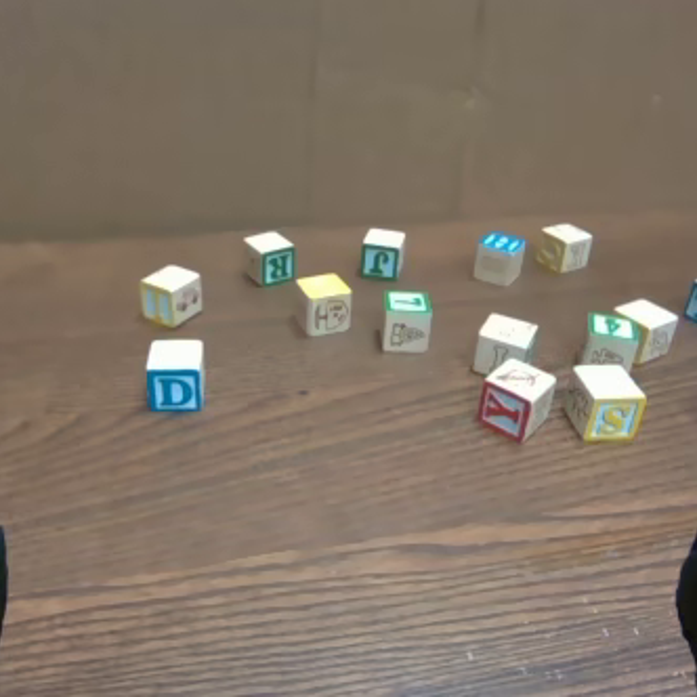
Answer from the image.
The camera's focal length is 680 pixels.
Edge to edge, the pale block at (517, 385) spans 37mm.
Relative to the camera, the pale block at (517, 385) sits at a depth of 372mm.
